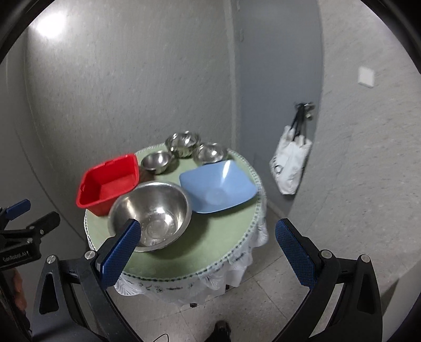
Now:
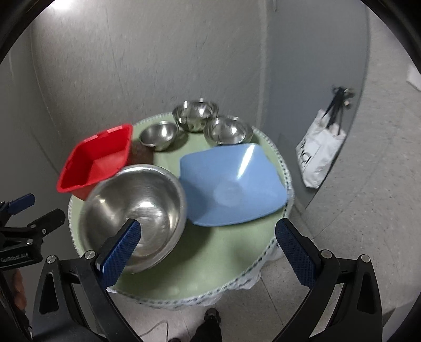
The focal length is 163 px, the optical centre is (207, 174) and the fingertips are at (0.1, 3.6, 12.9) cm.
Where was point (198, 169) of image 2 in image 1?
[192, 182]
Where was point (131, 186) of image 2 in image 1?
[145, 198]
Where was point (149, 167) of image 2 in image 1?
[158, 182]
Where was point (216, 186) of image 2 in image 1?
[207, 192]
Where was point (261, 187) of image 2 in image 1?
[238, 189]
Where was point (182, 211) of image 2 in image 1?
[188, 207]
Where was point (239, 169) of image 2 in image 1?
[221, 178]
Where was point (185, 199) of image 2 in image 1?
[189, 199]
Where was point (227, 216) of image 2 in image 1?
[217, 208]
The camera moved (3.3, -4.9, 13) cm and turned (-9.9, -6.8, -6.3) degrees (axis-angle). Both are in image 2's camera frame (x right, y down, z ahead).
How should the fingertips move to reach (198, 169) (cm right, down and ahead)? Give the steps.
In image 1: (192, 182)
Lens distortion: small
With the camera's turn undone = (192, 182) rotated by (9.9, 6.8, 6.3) degrees = (212, 153)
Disparity in y = 153 - 169 = -16 px
Pixels from centre = 153 - 174 = -21 px
Depth = (focal length * move down - pixels from centre * move ahead) / disparity = (163 * (-4.9) - (-21) * 13) / (-16) = (-798.7 - (-273)) / (-16) = -525.7 / (-16) = 32.9 cm
Right of the camera: about -2.0 cm
Down from the camera: about -1.0 cm
Offset = (right, down, depth) - fingertips = (-2.0, -1.0, 32.9) - (0.1, 3.6, 12.9) = (-2.1, -4.6, 20.0) cm
Between the fingers? no
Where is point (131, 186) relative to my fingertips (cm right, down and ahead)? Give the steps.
In image 1: (145, 198)
Lens distortion: small
With the camera's turn undone = (145, 198) rotated by (9.9, 6.8, 6.3) degrees = (166, 164)
Disparity in x = 166 - 131 = 35 px
Pixels from centre = 166 - 207 = -41 px
Depth = (focal length * move right - pixels from centre * move ahead) / disparity = (163 * 3.3 - (-41) * 13) / 35 = (537.9 - (-533)) / 35 = 1070.9 / 35 = 30.6 cm
Right of the camera: about -15.5 cm
Down from the camera: about 2.4 cm
Offset = (right, down, depth) - fingertips = (-15.5, 2.4, 30.6) - (0.1, 3.6, 12.9) = (-15.6, -1.2, 17.7) cm
Between the fingers? no
